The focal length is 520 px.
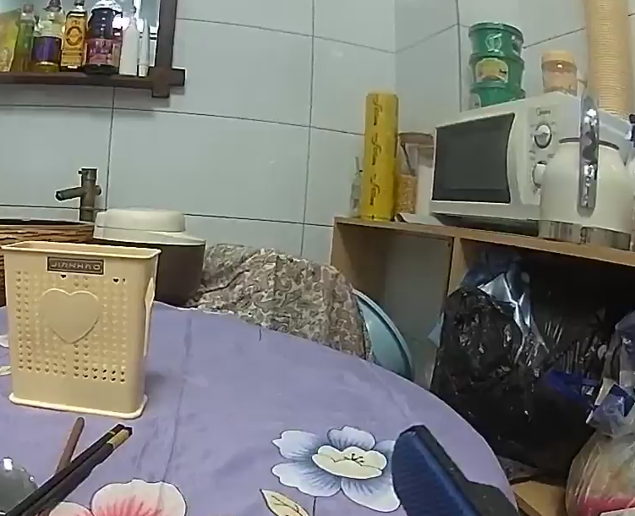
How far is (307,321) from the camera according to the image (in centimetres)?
110.4

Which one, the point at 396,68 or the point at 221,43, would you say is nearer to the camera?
the point at 221,43

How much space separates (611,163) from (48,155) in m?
1.356

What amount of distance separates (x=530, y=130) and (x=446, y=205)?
328 millimetres

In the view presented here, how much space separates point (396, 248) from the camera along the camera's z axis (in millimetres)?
1614

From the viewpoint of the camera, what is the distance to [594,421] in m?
0.615

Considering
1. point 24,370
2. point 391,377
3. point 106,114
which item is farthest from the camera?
point 106,114

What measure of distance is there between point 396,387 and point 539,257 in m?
0.470

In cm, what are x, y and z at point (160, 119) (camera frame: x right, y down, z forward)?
(-43.5, -40.1, 140.4)

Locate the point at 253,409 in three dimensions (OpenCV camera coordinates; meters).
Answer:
(-0.061, 0.151, 0.502)

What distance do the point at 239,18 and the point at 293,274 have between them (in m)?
0.859

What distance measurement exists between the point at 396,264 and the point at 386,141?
1.276ft

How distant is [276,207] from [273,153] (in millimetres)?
162

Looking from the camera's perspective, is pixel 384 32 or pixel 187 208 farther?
pixel 384 32

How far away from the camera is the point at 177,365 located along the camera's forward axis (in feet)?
1.962

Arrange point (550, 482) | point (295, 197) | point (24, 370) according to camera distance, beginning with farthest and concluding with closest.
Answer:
point (295, 197), point (550, 482), point (24, 370)

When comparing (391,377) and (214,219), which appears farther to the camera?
(214,219)

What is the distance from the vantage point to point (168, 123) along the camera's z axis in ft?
4.636

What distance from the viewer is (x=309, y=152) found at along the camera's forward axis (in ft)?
5.148

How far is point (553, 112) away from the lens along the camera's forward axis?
0.872 meters

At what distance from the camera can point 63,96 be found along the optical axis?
1.298 m

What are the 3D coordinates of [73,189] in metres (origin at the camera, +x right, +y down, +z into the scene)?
(-0.617, -0.183, 1.223)

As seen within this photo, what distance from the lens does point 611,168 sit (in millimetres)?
716
